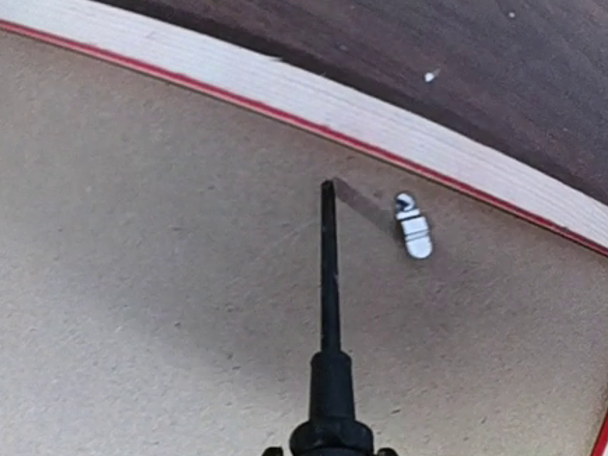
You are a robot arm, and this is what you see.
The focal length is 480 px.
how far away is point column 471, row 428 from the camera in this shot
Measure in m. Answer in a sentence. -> It's about 0.156m away.
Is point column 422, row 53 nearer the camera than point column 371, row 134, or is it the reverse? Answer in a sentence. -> It's point column 371, row 134.
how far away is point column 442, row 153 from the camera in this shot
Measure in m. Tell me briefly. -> Approximately 0.150m.
